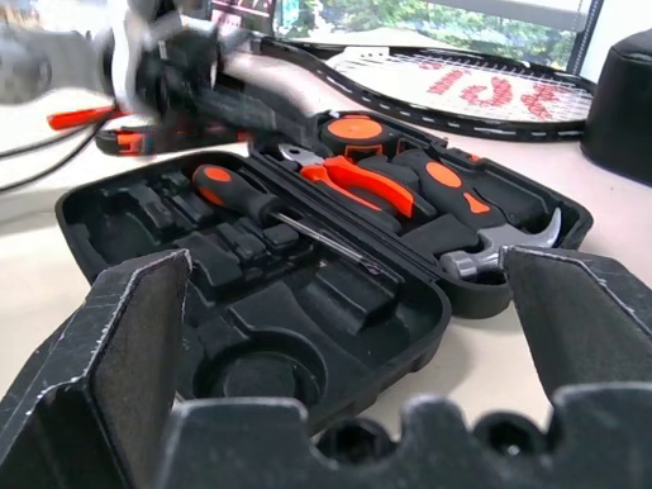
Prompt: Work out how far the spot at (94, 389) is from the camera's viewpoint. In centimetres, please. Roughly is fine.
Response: around 6 cm

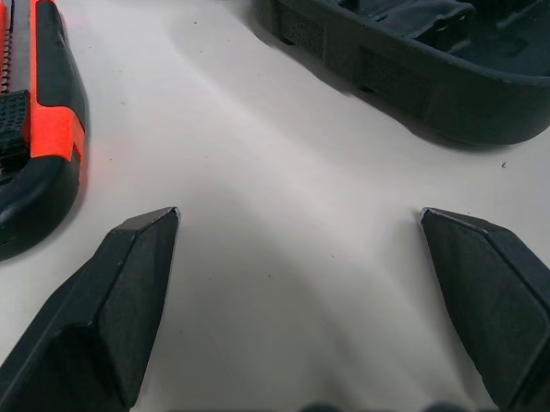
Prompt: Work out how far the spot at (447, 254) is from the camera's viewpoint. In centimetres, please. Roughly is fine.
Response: around 9 cm

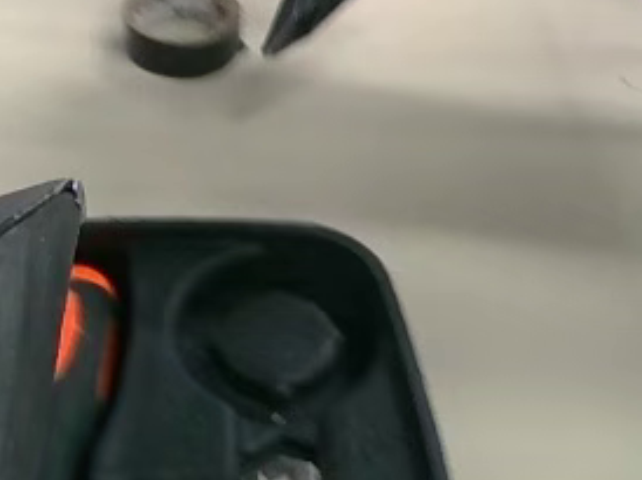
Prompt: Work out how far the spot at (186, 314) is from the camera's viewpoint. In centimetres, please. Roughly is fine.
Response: around 26 cm

